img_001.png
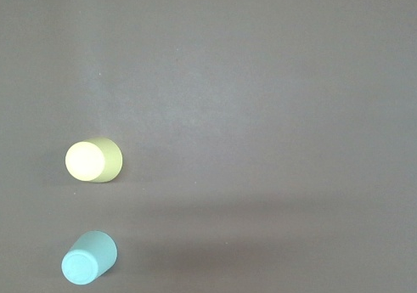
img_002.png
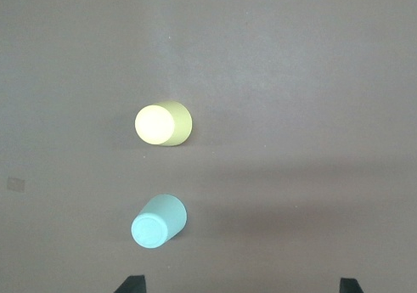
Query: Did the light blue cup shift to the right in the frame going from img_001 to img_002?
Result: yes
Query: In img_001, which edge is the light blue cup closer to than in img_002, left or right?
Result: left
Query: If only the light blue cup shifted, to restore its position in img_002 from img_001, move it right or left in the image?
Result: right
